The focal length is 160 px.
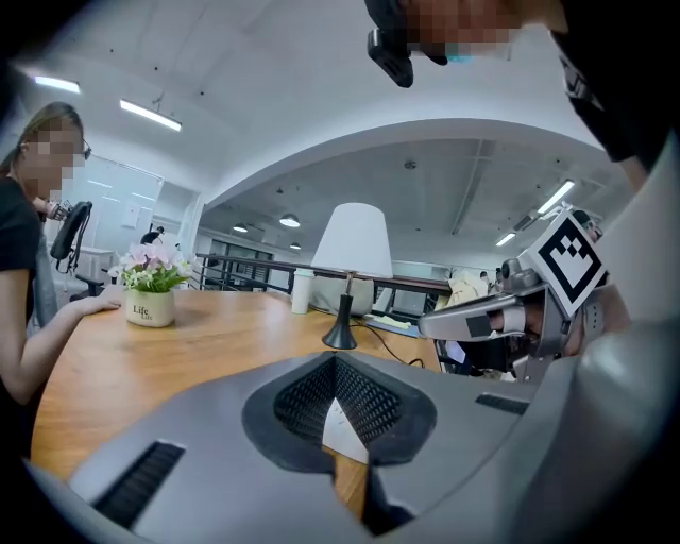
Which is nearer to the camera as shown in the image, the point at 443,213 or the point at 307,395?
the point at 307,395

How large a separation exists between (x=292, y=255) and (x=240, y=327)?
20.482 feet

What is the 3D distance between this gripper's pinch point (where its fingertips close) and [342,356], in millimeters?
12

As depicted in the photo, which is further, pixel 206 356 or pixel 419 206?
pixel 419 206

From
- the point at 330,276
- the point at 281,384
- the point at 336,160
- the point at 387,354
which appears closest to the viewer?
the point at 281,384

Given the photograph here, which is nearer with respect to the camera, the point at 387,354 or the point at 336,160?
the point at 387,354

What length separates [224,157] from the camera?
2.687 m

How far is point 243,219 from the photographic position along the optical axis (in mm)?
5125

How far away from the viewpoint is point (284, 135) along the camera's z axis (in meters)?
1.671

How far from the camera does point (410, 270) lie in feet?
18.670

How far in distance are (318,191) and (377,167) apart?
1726 mm

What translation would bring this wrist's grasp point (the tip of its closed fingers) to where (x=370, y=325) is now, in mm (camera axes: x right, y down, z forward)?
(124, 165, 520)

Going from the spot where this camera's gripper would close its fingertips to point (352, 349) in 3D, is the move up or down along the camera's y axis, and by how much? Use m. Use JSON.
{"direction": "down", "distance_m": 0.143}

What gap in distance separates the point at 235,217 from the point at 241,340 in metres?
6.050

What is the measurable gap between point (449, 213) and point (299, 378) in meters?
4.968

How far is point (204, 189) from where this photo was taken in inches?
105.19

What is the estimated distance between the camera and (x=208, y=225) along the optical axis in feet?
14.484

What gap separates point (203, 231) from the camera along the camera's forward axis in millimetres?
4452

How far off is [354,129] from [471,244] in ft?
17.922

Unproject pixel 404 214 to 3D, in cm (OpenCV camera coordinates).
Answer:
(189.0, -166.6, 422.8)

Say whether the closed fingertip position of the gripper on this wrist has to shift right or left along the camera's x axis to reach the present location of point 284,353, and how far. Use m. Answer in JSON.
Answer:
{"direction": "left", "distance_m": 0.120}

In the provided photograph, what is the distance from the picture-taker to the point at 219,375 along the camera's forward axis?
0.183 m

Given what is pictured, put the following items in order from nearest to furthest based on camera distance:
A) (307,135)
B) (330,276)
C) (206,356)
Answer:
1. (206,356)
2. (330,276)
3. (307,135)

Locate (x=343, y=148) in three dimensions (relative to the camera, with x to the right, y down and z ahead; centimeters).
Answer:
(5.4, -115.9, 127.3)

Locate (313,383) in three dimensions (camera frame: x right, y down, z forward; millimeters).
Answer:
(-13, 60, 77)

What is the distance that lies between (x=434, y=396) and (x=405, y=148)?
124.22 inches

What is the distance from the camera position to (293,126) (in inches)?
63.15
